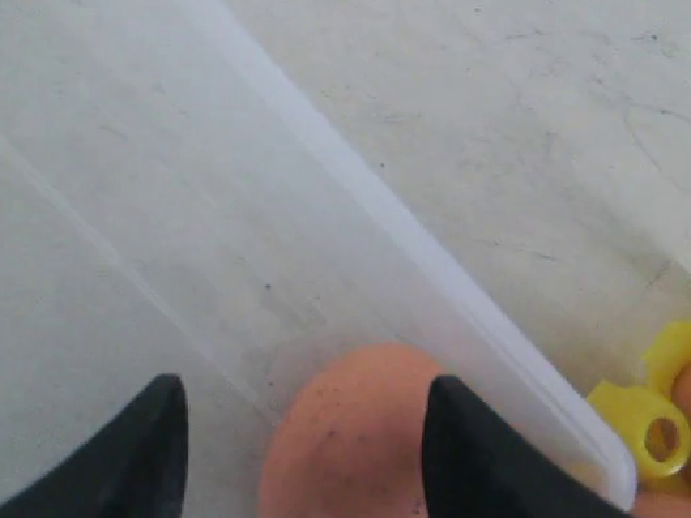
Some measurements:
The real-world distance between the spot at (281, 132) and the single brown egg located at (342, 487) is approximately nine centimetres.
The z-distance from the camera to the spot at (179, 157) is sixteen centimetres.
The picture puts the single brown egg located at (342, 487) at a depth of thirteen centimetres.
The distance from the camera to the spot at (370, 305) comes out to eighteen centimetres.
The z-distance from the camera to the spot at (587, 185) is twenty centimetres.
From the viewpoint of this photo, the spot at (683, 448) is fourteen centimetres away.
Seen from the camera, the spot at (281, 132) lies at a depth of seventeen centimetres.
